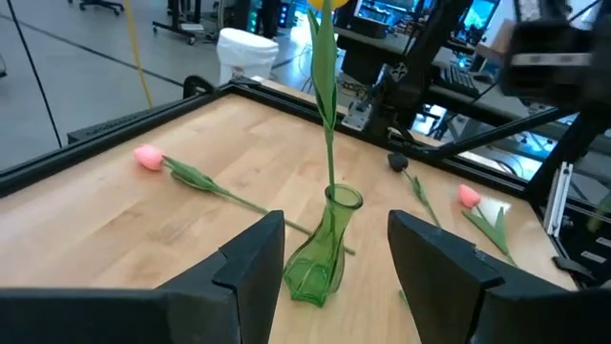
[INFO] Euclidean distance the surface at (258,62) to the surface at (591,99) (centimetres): 240
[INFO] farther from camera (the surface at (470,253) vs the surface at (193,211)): surface at (193,211)
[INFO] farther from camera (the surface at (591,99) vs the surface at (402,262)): surface at (591,99)
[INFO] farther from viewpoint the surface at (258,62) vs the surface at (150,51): surface at (150,51)
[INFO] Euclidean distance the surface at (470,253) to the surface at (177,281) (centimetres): 6
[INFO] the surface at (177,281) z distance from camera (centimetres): 6
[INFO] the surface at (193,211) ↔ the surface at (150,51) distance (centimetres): 393
